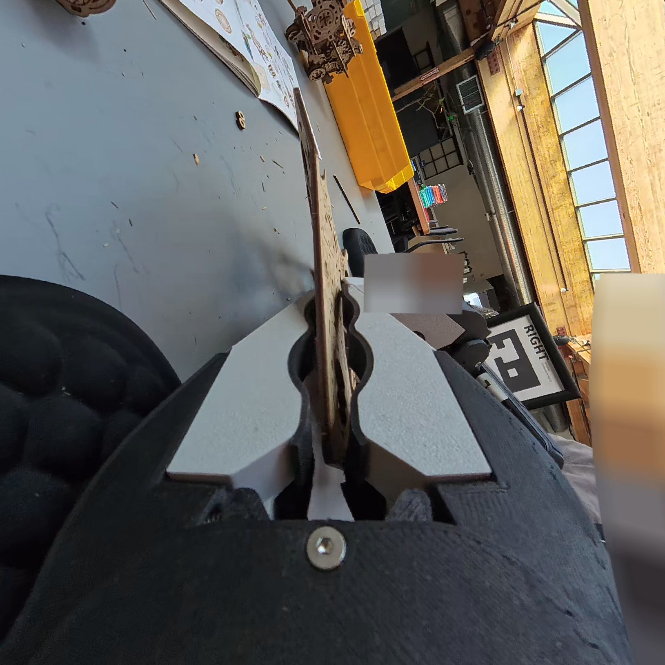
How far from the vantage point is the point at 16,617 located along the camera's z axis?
65 mm

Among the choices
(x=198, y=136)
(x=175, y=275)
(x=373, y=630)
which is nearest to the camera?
(x=373, y=630)

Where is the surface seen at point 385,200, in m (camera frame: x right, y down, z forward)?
(0.350, -0.868, 2.086)

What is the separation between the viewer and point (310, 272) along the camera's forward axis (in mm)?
291

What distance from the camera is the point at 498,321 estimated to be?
86.6cm

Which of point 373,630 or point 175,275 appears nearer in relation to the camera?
point 373,630

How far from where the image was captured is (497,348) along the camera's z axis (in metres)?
0.86

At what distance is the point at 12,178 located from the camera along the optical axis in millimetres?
97

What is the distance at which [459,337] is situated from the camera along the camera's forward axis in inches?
8.59

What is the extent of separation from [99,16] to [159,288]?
0.13 metres

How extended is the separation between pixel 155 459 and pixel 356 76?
0.69 metres

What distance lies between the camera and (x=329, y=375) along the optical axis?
10.2cm

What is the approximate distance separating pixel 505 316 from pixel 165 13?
0.89m

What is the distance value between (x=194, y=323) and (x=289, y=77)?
387mm

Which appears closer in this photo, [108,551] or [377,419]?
[108,551]

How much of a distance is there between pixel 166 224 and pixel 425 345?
4.98 inches

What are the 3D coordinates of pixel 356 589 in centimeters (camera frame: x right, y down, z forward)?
(0.4, 3.5, 4.7)

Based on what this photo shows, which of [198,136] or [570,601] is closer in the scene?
[570,601]

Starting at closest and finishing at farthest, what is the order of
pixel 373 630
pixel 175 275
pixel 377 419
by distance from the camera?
pixel 373 630 < pixel 377 419 < pixel 175 275

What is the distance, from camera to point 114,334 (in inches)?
3.72

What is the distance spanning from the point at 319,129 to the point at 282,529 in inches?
20.43

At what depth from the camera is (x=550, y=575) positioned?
0.05m

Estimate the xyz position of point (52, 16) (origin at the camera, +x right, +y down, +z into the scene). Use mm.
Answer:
(-107, -121, 121)
